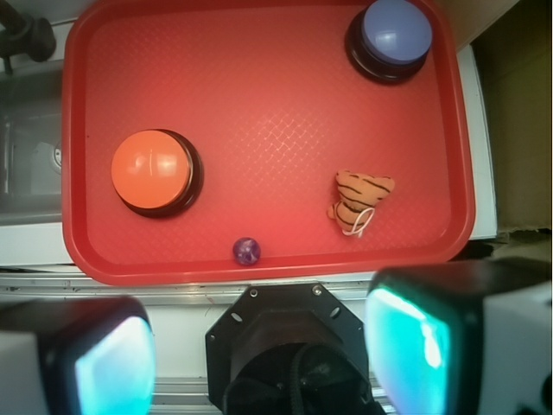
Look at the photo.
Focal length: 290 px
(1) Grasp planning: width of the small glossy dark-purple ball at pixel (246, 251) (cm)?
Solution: 2.6 cm
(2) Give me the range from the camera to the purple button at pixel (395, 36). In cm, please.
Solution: 25.9 cm
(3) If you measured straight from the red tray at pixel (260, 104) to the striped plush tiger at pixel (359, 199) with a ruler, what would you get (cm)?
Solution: 13.5 cm
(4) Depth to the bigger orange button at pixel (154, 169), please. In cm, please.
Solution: 24.4 cm
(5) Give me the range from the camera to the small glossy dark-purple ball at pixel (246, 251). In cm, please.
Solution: 26.2 cm
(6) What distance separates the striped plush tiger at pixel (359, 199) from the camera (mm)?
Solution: 250 mm
